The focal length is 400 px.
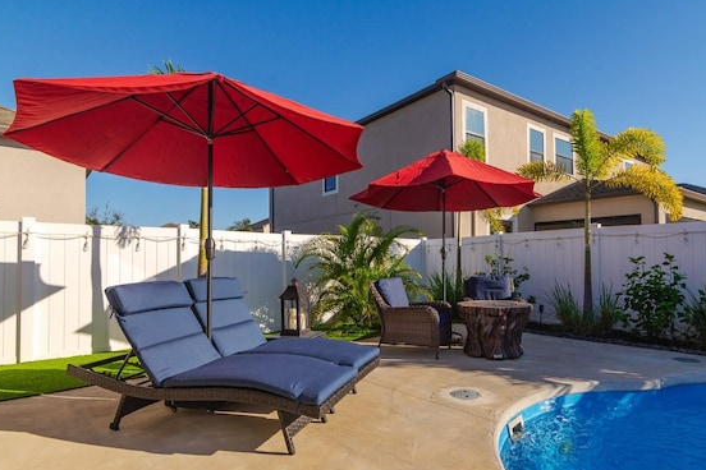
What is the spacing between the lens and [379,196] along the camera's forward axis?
7.09 meters

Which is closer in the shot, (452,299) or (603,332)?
(603,332)

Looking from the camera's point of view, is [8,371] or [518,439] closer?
[518,439]

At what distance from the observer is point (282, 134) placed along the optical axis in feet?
14.6

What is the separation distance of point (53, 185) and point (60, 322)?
561cm

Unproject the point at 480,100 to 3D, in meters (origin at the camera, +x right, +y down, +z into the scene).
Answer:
(4.00, -4.21, 12.25)

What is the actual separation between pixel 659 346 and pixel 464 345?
3.27 metres

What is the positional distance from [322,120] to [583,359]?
5.00 meters

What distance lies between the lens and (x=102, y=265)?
6485mm

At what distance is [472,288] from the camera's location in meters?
7.39

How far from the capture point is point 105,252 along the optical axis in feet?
21.3

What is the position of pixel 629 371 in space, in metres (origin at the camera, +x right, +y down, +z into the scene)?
(3.56, 1.75, 4.89)

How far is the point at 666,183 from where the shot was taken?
733 cm

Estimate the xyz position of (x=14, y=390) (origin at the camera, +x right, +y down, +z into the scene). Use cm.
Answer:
(-373, 172, 453)

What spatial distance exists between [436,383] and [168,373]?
9.17 feet

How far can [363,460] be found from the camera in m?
2.77

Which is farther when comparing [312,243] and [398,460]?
[312,243]

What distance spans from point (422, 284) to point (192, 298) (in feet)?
23.4

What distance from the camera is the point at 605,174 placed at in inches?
310

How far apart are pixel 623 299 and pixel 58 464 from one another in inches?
329

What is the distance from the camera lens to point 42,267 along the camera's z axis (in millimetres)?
6002

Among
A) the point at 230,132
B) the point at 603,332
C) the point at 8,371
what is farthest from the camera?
the point at 603,332

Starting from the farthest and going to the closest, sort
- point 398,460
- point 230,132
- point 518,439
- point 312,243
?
point 312,243, point 230,132, point 518,439, point 398,460
